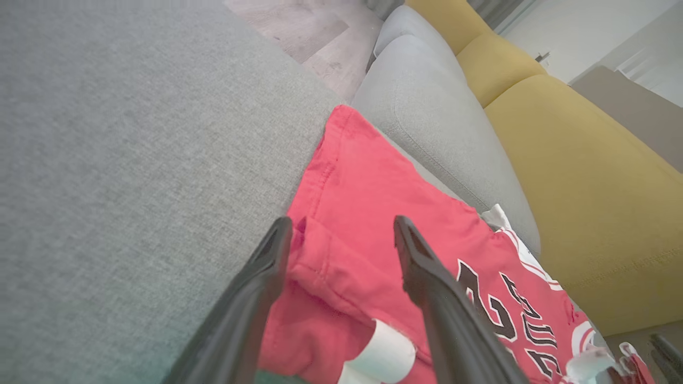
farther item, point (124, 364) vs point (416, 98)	point (416, 98)
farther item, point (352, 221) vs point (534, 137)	point (534, 137)
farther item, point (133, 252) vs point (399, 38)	point (399, 38)
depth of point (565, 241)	26.1 in
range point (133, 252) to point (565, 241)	34.4 in
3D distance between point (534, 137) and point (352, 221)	44.1 in
